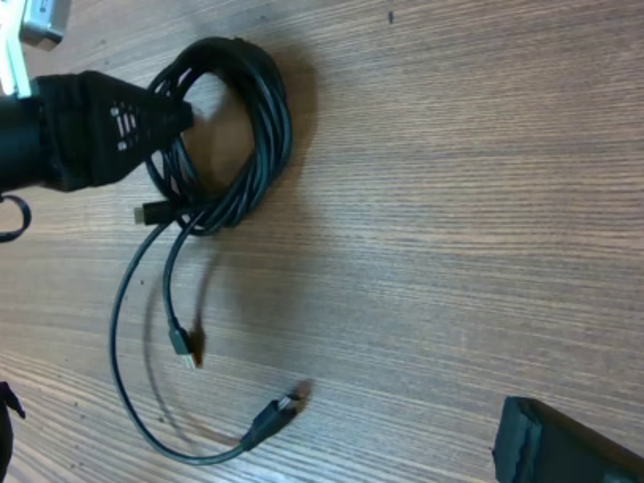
Q1. which is nearer, point (606, 455) or point (138, 388)
A1. point (606, 455)

Q2. Tell me how far into the scene point (34, 162) sits, measured from the camera. Report lengths in centimeters. Round it. Just the number.
A2. 26

Q3. Tell me how far it is between point (250, 149) and point (263, 86). Report lengths in centimeters. Round it. Just the number.
A3. 5

Q4. Which is closer: point (590, 86), point (250, 149)?
A4. point (590, 86)

Q5. Compute the depth of point (263, 86) in camera coordinates. Report lengths in centimeters. Round it. Just the number.
A5. 32

Q6. At what distance from the camera does point (426, 11) appear? Report lengths in centimeters. Round it. Just the number.
A6. 30

Q7. For the log: distance between point (34, 162) and point (426, 11)? Report lengths in centimeters. Round it. Just the number.
A7. 24

